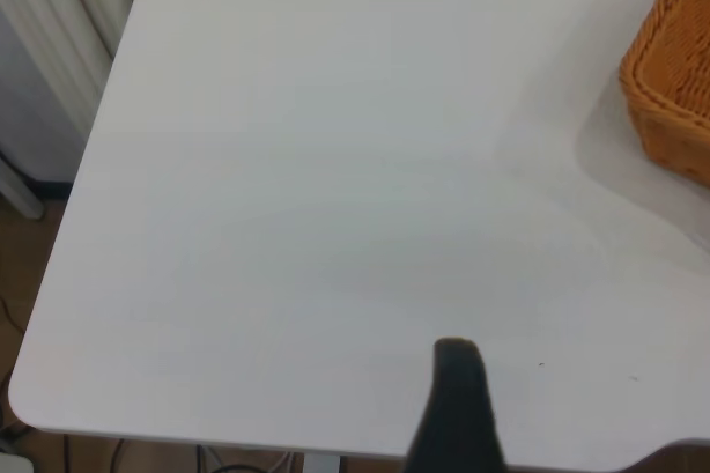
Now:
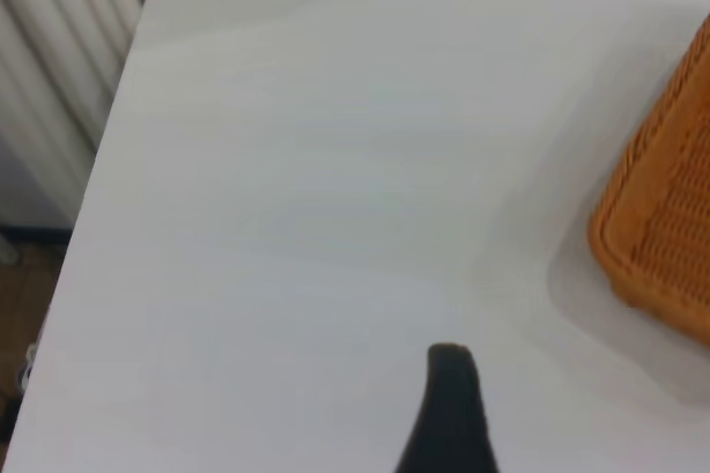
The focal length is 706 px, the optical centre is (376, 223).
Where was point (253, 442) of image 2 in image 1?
[283, 303]
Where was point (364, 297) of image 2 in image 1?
[391, 169]
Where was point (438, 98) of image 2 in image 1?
out of view
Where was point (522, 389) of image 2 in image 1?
[553, 250]
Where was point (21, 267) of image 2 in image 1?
[46, 224]
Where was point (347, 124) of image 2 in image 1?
[370, 9]
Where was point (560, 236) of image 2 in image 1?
[589, 107]
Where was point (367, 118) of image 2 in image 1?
[390, 3]
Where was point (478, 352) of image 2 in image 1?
[507, 217]
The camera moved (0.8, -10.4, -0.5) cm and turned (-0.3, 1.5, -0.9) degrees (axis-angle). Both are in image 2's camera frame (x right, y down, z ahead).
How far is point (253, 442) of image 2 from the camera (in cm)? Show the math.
Match in image 1: (283, 303)
Lens distortion: small
With the camera's turn undone = (283, 303) rotated by (0.3, -1.5, 0.9) degrees = (263, 298)
Parallax in y = 298 − 442 = -144 px
Pixels from centre = 298 − 223 = 75 px
Depth = (focal length × move down − pixels from centre × move ahead) / parallax = (706 × (-10.4) − 75 × (-0.5)) / (-144) = (-7342.4 − (-37.5)) / (-144) = -7304.9 / (-144) = 50.7 cm
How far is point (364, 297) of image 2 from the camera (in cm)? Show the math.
Match in image 1: (391, 169)
Lens distortion: small
With the camera's turn undone = (391, 169) rotated by (0.3, -1.5, 0.9) degrees = (373, 165)
Parallax in y = 165 − 297 = -132 px
Pixels from centre = 165 − 223 = -58 px
Depth = (focal length × move down − pixels from centre × move ahead) / parallax = (706 × (-10.4) − (-58) × (-0.5)) / (-132) = (-7342.4 − 29) / (-132) = -7371.4 / (-132) = 55.8 cm
